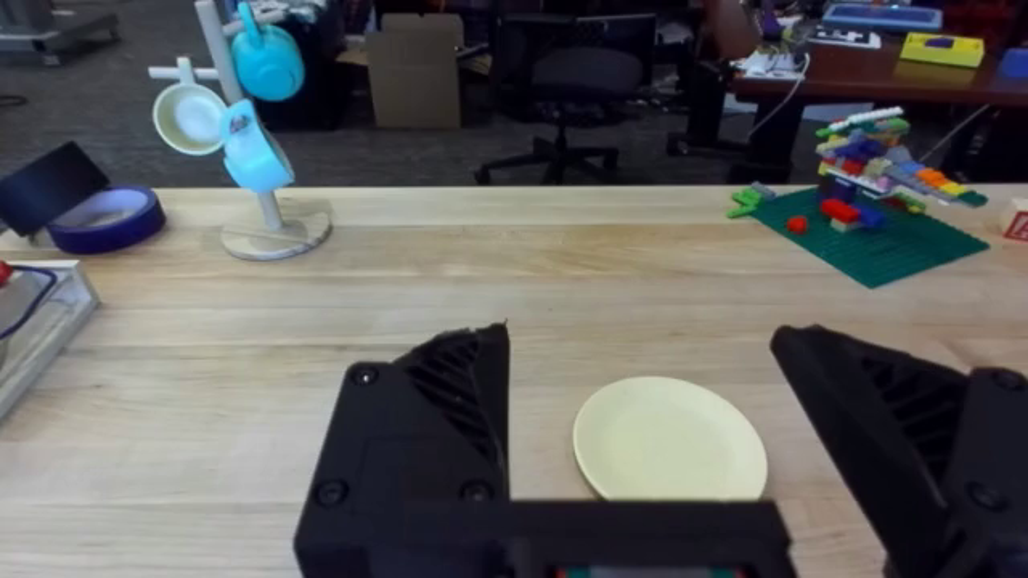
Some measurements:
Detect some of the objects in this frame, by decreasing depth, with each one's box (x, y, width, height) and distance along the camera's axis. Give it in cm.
cardboard box: [366, 14, 97, 114], 296.5 cm
black office chair: [474, 14, 181, 171], 218.4 cm
yellow box: [900, 32, 85, 35], 139.6 cm
blue tape roll: [47, 186, 118, 68], 58.9 cm
green lego baseplate: [750, 189, 239, 100], 55.5 cm
colorful lego structure: [816, 108, 172, 107], 55.3 cm
black tape roll: [0, 141, 109, 95], 53.1 cm
white mug: [153, 56, 73, 100], 49.0 cm
light blue mug: [222, 100, 72, 94], 47.7 cm
light blue mug: [231, 2, 74, 99], 47.2 cm
white tray: [0, 260, 100, 159], 46.3 cm
pale yellow plate: [573, 377, 195, 124], 36.9 cm

